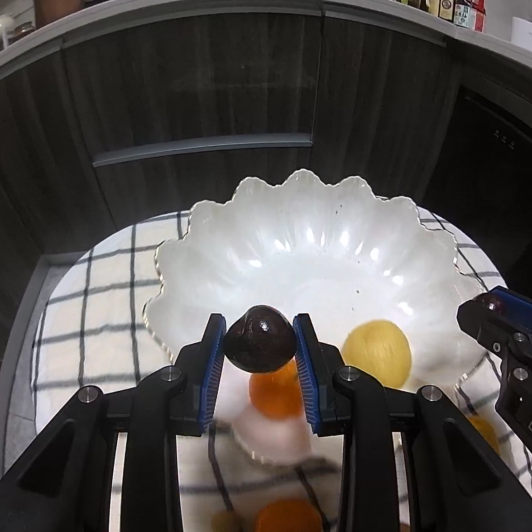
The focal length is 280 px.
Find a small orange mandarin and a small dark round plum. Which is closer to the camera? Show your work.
Small orange mandarin: pixel (275, 394), depth ≈ 17.0 cm
Small dark round plum: pixel (261, 342), depth ≈ 10.4 cm
Compare the depths: 10.4 < 17.0
Closer: small dark round plum
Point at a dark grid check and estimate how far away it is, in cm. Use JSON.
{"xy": [92, 334], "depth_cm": 23.9}
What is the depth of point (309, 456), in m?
0.131
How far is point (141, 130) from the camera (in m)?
0.593
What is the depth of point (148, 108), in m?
0.554
